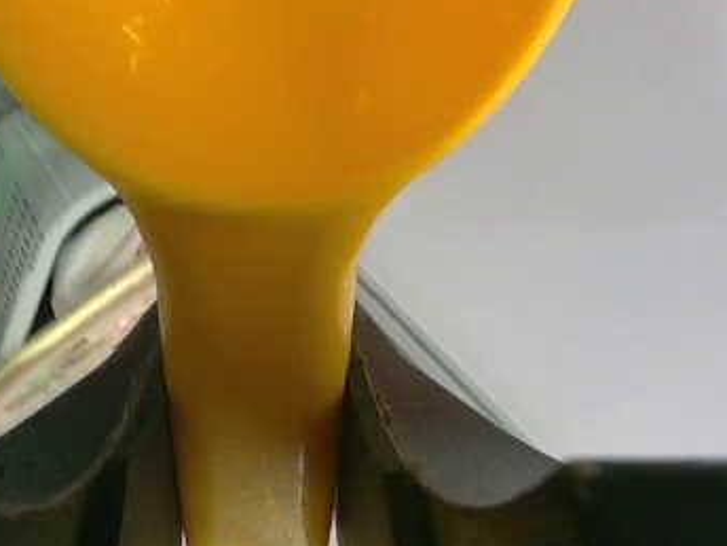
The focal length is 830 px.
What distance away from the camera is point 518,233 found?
0.743 metres

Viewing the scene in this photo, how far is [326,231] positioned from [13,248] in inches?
18.56

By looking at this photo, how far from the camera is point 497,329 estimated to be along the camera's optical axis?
31.50 inches

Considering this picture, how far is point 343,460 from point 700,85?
22.69 inches

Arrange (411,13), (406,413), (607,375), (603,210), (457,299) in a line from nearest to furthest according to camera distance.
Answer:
(411,13), (406,413), (603,210), (607,375), (457,299)

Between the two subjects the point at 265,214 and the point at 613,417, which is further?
the point at 613,417

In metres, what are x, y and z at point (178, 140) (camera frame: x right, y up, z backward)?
(-0.017, 0.012, -0.074)

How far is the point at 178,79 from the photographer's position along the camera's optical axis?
0.071 metres

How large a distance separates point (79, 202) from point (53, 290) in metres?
0.119

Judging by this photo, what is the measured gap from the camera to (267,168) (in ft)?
0.250

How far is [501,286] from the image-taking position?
2.548 ft

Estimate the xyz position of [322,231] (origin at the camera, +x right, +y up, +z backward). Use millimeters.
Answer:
(-4, 4, -83)

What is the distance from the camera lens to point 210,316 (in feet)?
0.295

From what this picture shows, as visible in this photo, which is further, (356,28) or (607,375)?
(607,375)

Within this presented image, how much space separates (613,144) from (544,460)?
0.618 metres

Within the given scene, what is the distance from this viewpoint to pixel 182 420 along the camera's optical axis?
0.102 meters

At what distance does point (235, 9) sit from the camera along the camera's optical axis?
0.224 feet

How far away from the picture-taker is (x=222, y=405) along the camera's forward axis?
0.330ft

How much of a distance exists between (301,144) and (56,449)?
0.121 feet

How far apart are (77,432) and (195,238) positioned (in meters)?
0.023

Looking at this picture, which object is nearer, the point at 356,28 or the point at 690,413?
the point at 356,28

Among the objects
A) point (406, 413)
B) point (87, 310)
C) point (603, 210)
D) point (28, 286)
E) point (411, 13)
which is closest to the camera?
point (411, 13)

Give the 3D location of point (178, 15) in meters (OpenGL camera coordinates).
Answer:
(-0.016, 0.022, -0.068)
